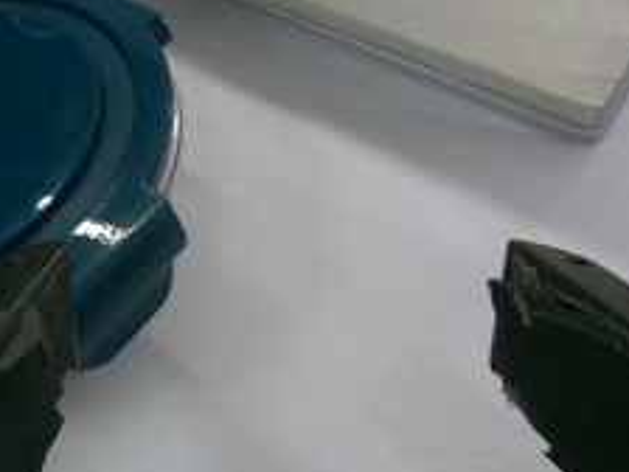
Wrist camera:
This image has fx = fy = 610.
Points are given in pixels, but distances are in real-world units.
Input: How far from point <172, 237> is point <599, 37>? Reply in plain English.
Output: It comes to 7.5 in.
Input: Work out how far point <560, 57> is from the camera's viewpoint. Reply in plain English.
Output: Estimated at 9.5 in.
Input: Could you work out the distance between point <419, 77> and point <425, 96>? Reply in plain English.
Output: roughly 0.4 in
Input: Camera distance of point <599, 37>? Reply in plain English.
Output: Roughly 9.7 in from the viewpoint.
Input: What is the distance between the camera and point <425, 96>? Reply in plain English.
Output: Roughly 9.9 in.
Input: At what distance from the camera does point <21, 391> appear? Reply in plain English.
Output: Approximately 2.8 in.
